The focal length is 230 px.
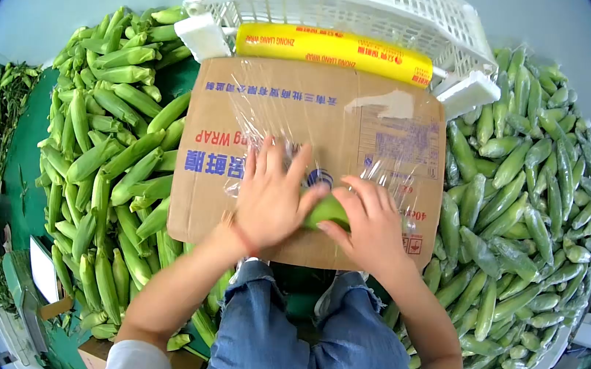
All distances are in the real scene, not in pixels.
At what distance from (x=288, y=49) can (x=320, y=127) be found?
0.185m

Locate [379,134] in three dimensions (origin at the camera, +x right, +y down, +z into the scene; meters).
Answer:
(0.145, -0.085, 0.364)

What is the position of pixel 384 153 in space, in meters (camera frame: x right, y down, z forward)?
(0.153, -0.053, 0.365)

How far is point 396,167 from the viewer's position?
364 mm

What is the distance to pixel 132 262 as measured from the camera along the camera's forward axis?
462 mm

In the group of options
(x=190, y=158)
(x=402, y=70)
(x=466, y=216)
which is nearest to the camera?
(x=190, y=158)

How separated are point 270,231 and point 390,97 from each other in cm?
31.8

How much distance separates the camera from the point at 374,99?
368 millimetres

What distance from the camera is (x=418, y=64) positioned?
373 millimetres

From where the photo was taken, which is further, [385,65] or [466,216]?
[466,216]

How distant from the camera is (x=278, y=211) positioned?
26.7 cm

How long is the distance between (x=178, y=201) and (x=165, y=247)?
236 millimetres

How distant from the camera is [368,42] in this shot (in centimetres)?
37.3

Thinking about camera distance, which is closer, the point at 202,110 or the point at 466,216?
the point at 202,110

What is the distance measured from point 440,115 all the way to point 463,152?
228 mm

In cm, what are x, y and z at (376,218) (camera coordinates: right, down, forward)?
(9.5, 4.0, 25.3)

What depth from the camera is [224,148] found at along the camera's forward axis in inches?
13.92

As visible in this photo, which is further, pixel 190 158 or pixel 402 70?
pixel 402 70

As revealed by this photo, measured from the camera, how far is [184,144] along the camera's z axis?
34.7 centimetres

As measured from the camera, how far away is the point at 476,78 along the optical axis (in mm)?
253

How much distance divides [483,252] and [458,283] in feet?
0.494

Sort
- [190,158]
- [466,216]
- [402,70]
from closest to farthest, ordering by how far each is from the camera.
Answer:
[190,158] < [402,70] < [466,216]

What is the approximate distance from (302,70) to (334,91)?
71 mm
